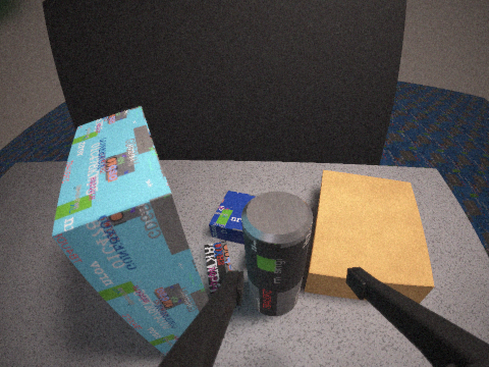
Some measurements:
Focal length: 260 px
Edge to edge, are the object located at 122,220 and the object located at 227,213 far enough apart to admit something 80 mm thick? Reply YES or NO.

NO

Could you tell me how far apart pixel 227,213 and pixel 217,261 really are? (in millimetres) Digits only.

67

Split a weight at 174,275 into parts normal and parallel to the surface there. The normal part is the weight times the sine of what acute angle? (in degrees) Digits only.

0

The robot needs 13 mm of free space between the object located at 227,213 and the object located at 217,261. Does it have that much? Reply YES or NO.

NO

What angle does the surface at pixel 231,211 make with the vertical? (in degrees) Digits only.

90

